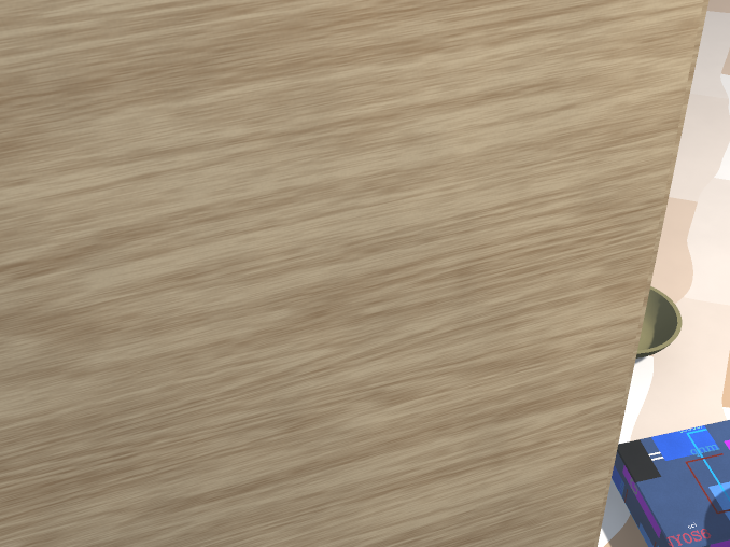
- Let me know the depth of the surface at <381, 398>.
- It's about 32.9 cm away.
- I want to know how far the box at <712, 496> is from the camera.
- Roughly 56.3 cm from the viewpoint.
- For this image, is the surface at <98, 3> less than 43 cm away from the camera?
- yes
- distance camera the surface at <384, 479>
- The depth is 35.7 cm.
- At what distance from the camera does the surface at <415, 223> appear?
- Depth: 28.6 cm.
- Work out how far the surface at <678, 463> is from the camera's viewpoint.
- That's 58.1 cm.
